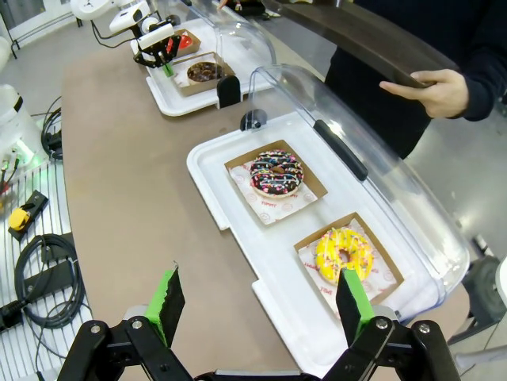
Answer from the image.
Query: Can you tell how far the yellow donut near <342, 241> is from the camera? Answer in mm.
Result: 427
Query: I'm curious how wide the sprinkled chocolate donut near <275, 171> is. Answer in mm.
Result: 91
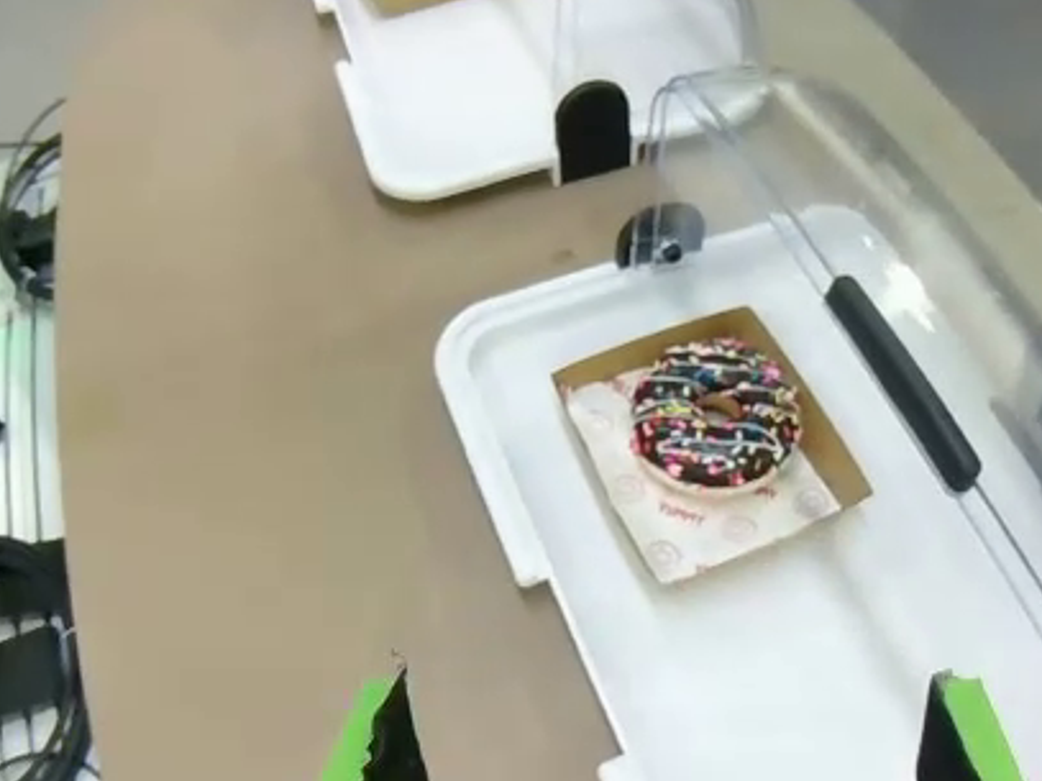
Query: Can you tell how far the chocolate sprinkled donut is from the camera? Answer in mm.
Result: 502
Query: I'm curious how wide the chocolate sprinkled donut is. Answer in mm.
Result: 90
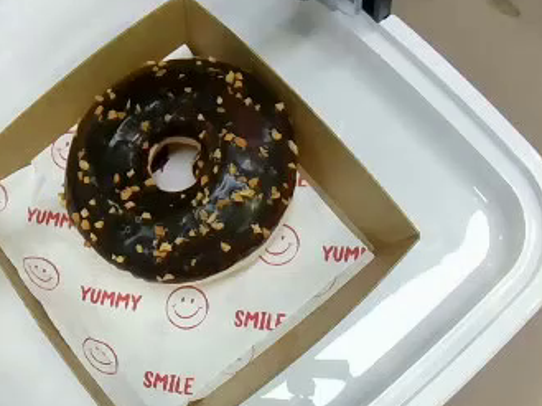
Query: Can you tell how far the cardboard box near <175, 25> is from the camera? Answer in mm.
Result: 242
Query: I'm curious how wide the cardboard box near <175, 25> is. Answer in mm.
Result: 138
